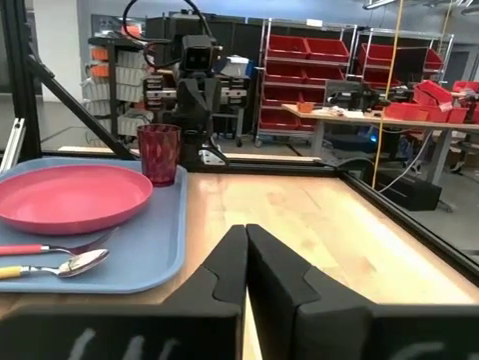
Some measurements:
Measured across, the dark red cup at 158,135 comes to 7.3 cm.
The longest visible dimension of the dark red cup at 158,135 is 12.7 cm.
Between the fork at 25,249 and the dark red cup at 158,135, the distance is 29.6 cm.
